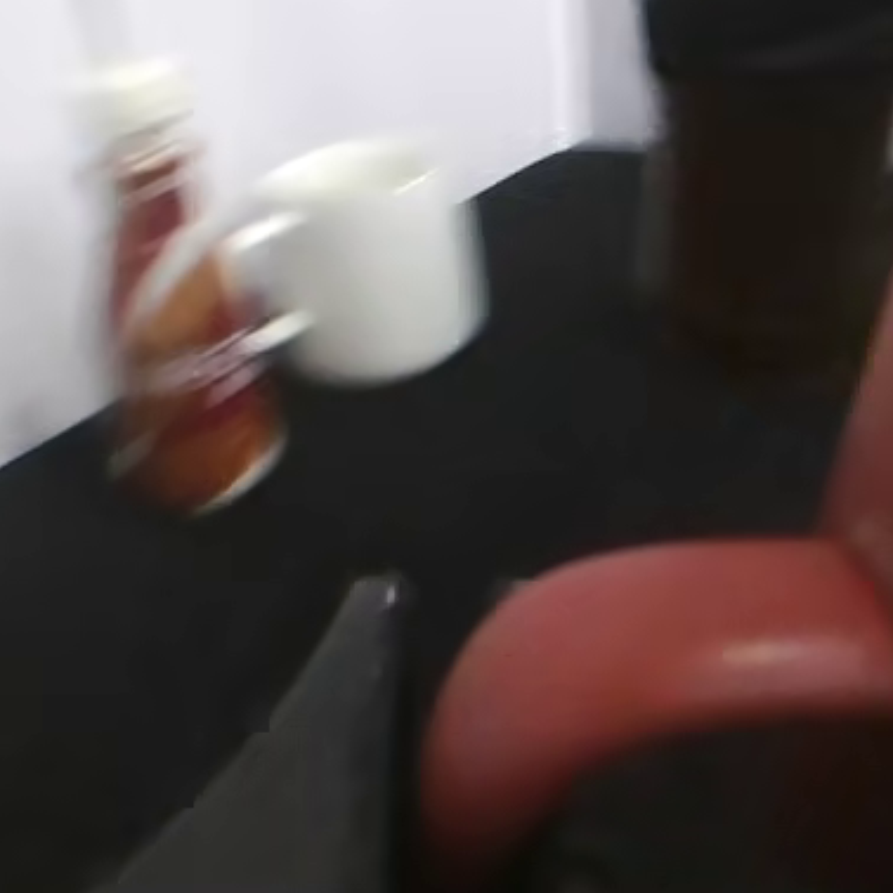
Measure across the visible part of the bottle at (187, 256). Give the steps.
Actual size ≈ 16.1 cm
Opposite edges: (176, 67), (202, 510)
Apparent size = √((202 − 176)² + (510 − 67)²) = 444 px
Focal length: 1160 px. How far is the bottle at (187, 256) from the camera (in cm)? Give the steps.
Distance = focal length × actual size / apparent size = 1160 × 16.1 / 444 = 42.1 cm
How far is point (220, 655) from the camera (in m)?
0.358
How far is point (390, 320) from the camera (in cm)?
51.9
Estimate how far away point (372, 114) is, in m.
0.673
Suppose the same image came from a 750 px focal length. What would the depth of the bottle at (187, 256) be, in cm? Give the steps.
Distance = focal length × actual size / apparent size = 750 × 16.1 / 444 = 27.2 cm
